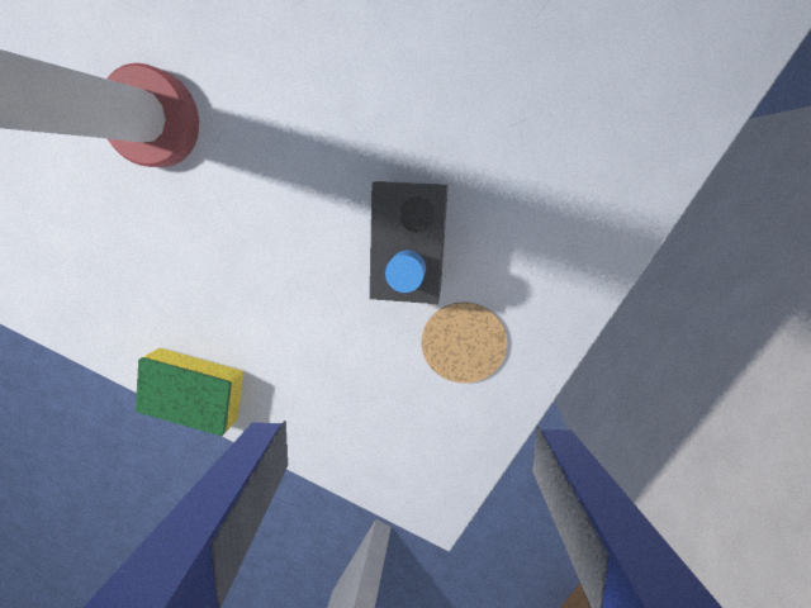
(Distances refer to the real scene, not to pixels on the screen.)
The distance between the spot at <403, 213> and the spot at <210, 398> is 28.2 centimeters.
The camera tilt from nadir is 17 deg.
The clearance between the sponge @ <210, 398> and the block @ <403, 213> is 18.3 centimeters.
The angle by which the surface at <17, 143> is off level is 0 deg.
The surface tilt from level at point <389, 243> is 0 deg.
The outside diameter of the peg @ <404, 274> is 3.1 centimeters.
